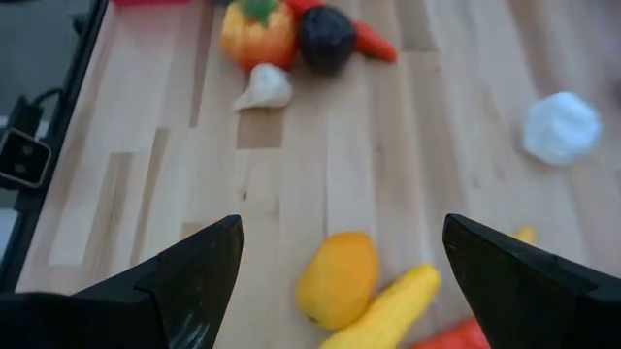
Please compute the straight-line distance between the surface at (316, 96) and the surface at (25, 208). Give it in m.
about 0.306 m
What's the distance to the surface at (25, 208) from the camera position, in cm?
about 30.0 cm
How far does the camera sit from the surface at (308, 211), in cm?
about 28.9 cm
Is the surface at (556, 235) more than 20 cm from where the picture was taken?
yes
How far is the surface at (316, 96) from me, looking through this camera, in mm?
about 335 mm
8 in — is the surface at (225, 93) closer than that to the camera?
no
